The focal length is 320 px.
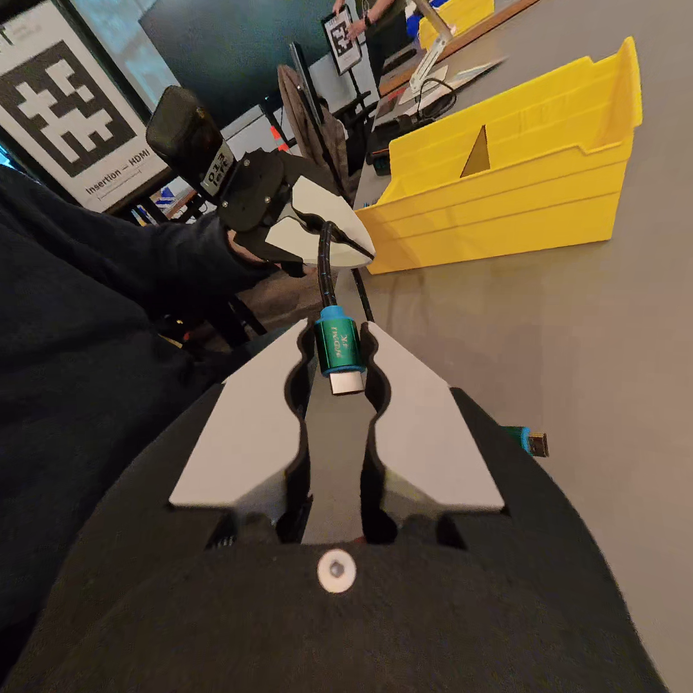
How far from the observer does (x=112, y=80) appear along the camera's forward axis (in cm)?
58.6

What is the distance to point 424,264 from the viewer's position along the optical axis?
0.410 metres

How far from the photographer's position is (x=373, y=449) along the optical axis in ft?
0.243

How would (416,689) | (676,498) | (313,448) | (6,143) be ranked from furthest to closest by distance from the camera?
(6,143) → (313,448) → (676,498) → (416,689)

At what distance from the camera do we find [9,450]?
0.699 ft

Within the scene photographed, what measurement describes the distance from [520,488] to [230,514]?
6.0 centimetres

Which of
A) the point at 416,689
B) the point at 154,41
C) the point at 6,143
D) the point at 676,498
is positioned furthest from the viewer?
the point at 154,41

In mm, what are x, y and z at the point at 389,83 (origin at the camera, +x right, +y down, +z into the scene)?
(190, -1180, 1465)

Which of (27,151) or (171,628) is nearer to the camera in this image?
(171,628)

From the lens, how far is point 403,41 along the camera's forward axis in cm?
228.3

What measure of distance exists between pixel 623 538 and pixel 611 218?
262 millimetres

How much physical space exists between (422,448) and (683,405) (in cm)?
22.3

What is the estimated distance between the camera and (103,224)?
0.389 m

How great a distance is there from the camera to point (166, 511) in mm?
59

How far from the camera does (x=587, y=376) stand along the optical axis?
0.234 m

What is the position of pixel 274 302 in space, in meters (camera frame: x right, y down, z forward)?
(-0.508, -0.297, 2.191)

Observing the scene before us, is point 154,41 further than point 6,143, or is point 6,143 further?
point 154,41

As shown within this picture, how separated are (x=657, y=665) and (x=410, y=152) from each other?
0.567 metres

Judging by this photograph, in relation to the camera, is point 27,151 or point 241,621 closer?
point 241,621

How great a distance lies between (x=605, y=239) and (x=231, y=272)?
403mm

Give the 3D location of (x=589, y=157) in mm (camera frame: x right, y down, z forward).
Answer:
(190, -148, 260)

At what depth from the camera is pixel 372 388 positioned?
106 millimetres

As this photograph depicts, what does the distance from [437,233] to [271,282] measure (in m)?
2.287
